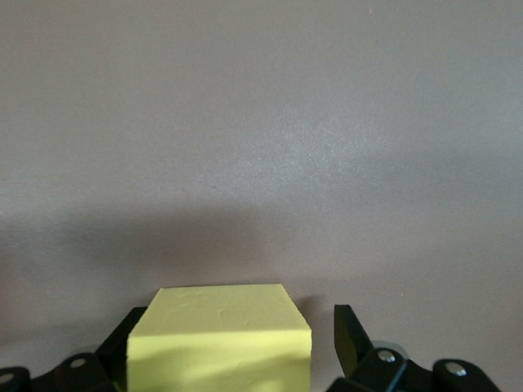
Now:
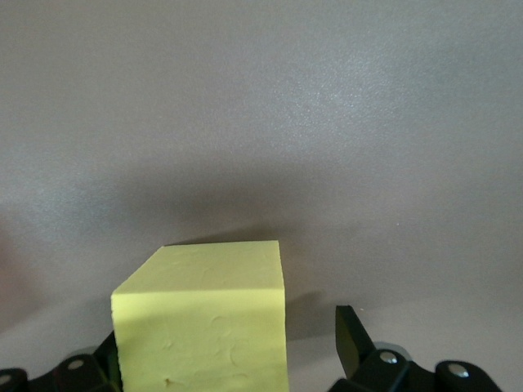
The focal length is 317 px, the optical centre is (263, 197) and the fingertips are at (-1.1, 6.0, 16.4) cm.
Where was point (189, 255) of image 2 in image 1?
[196, 297]
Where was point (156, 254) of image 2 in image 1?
[158, 296]
